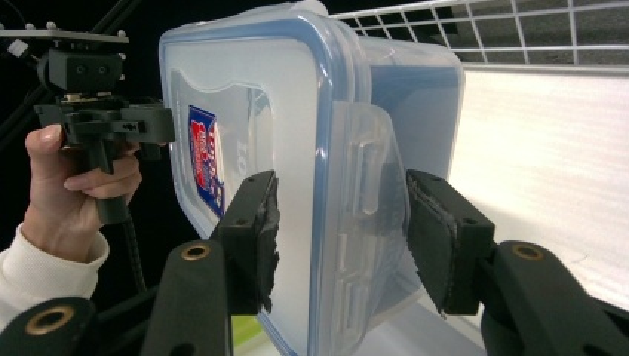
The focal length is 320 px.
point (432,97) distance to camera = 0.136m.
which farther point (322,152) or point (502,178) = Point (502,178).
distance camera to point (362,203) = 0.093m.
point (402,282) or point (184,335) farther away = Point (402,282).
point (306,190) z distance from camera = 0.094m.
